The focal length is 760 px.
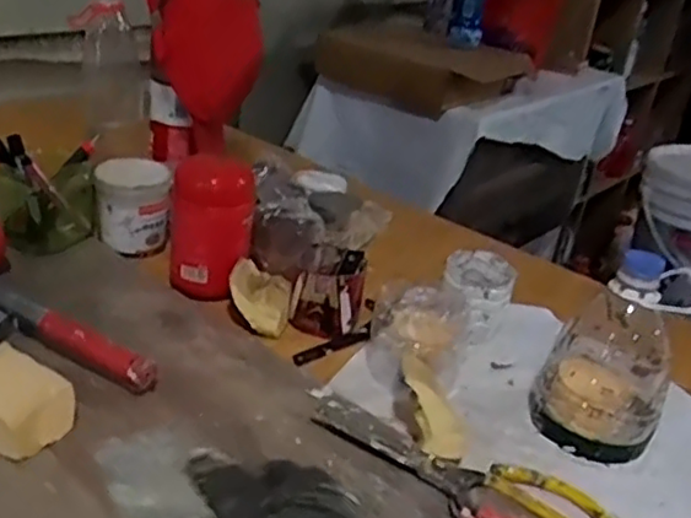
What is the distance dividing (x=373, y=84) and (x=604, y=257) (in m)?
1.195

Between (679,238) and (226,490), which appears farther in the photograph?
(679,238)

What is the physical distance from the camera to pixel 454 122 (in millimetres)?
1370

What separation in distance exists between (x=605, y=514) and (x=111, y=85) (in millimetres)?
649

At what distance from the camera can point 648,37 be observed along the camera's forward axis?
7.234 ft

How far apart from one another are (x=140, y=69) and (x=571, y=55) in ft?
4.055

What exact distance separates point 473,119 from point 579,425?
81.0 centimetres

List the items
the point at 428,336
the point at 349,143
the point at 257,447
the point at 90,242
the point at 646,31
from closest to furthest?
the point at 257,447 → the point at 428,336 → the point at 90,242 → the point at 349,143 → the point at 646,31

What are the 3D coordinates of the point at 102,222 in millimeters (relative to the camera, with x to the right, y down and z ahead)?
(-270, -40, 832)

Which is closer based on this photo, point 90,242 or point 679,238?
point 90,242

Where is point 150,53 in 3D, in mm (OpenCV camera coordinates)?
(-227, -239, 874)

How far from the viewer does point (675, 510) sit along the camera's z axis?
2.014ft

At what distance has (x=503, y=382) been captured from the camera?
0.734m

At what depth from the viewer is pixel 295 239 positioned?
783 millimetres

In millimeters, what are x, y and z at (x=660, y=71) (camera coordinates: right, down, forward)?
(925, -550, 2292)

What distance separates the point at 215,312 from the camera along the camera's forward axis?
746mm

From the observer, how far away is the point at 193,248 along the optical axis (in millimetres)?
754

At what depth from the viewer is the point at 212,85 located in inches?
33.81

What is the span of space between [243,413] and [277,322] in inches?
4.95

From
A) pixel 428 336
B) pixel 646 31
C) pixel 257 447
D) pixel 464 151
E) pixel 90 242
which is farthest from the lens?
pixel 646 31

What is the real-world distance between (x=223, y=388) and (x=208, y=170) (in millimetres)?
217

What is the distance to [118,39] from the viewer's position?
2.678 feet

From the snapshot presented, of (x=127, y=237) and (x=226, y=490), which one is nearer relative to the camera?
(x=226, y=490)
